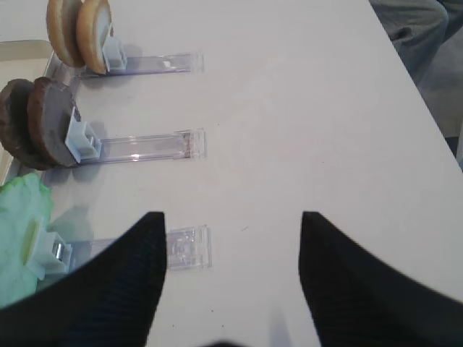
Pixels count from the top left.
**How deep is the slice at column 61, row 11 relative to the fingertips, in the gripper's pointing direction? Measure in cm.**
26.3 cm.

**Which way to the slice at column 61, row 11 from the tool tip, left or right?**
Left.

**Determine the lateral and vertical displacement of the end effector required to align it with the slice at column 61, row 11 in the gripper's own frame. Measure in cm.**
Left 16.0 cm, up 7.7 cm.

